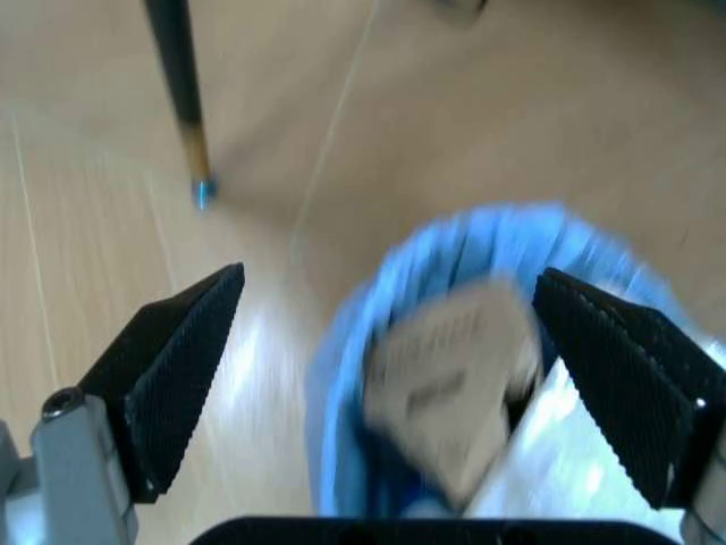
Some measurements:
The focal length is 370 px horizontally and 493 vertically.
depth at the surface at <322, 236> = 466 millimeters
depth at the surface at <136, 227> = 445 millimeters
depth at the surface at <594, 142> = 548 millimeters
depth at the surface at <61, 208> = 442 millimeters
